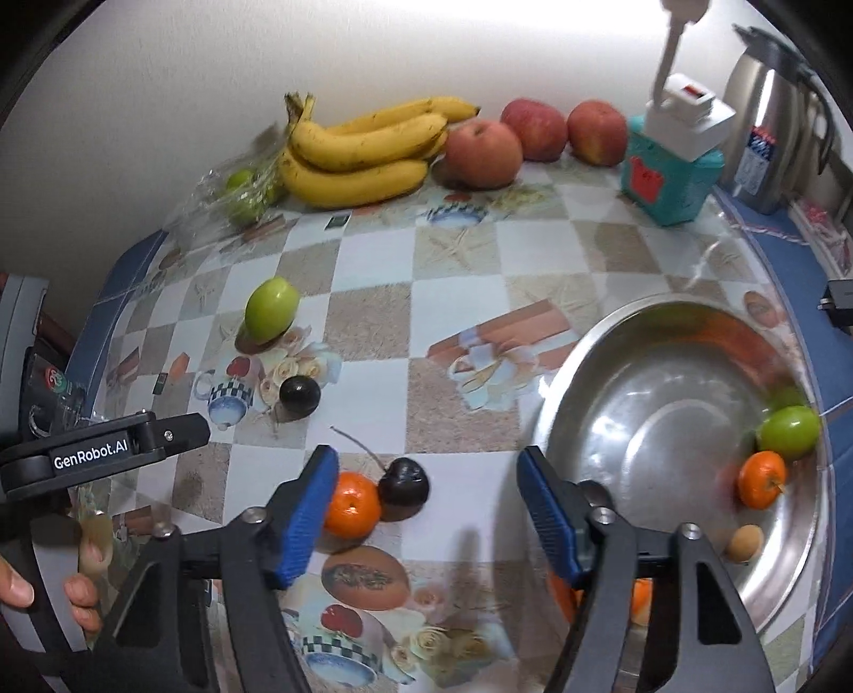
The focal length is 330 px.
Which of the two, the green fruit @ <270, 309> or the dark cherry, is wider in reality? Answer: green fruit
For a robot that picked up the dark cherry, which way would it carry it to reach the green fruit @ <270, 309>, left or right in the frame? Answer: left
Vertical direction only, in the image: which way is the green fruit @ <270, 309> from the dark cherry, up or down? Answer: up
